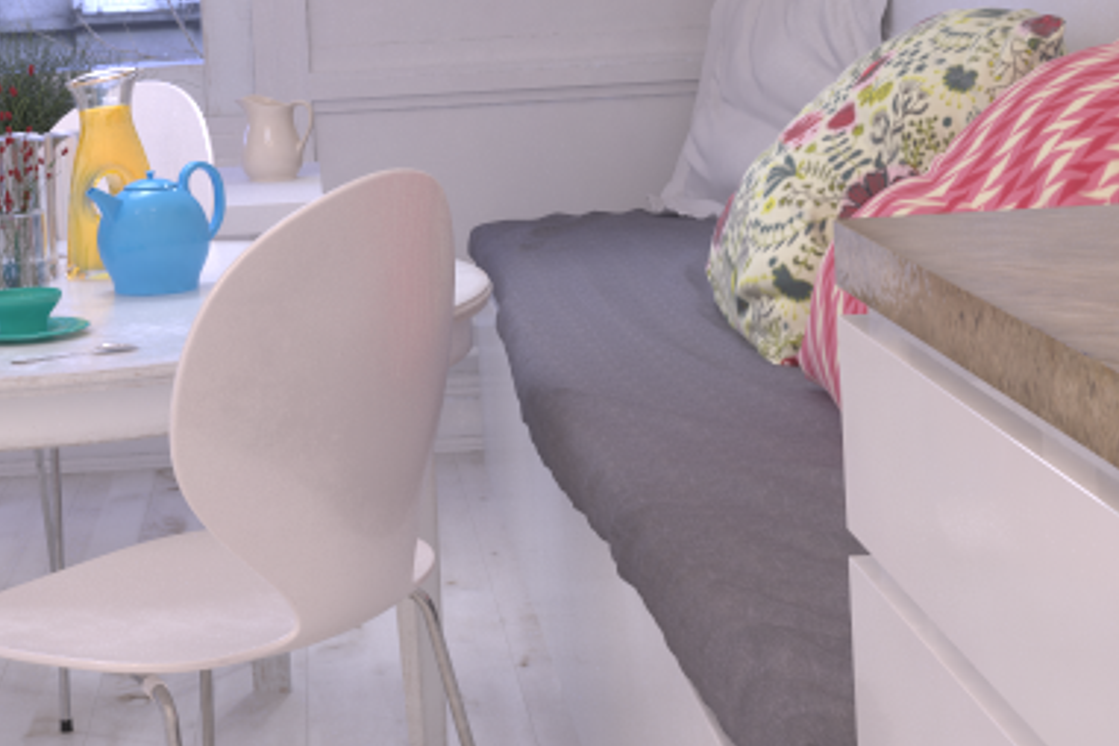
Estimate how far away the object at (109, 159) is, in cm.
337.0
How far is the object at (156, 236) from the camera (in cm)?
320.6
